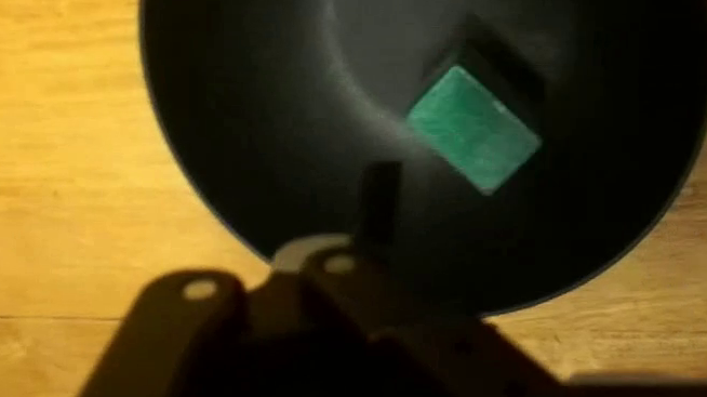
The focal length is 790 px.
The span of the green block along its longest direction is 0.041 metres.
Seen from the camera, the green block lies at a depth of 0.274 metres.
